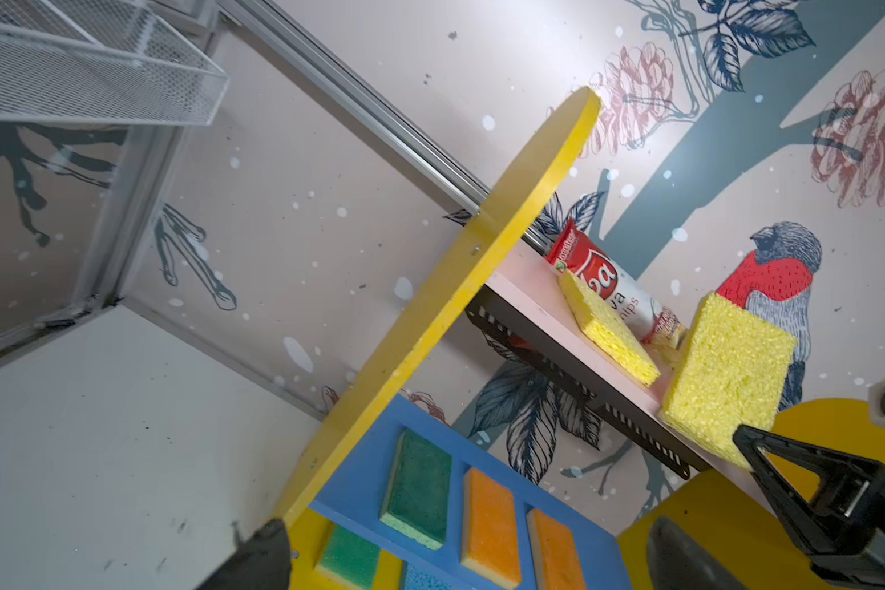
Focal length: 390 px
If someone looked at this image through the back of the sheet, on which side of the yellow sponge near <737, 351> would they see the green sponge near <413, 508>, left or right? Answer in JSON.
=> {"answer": "right"}
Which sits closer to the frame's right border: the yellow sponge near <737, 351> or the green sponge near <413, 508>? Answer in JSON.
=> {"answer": "the yellow sponge"}
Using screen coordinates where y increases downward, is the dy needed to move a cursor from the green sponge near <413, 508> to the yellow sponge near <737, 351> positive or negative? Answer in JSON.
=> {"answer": "negative"}
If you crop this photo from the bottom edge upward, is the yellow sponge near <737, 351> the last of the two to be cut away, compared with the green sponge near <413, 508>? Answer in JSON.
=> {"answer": "yes"}
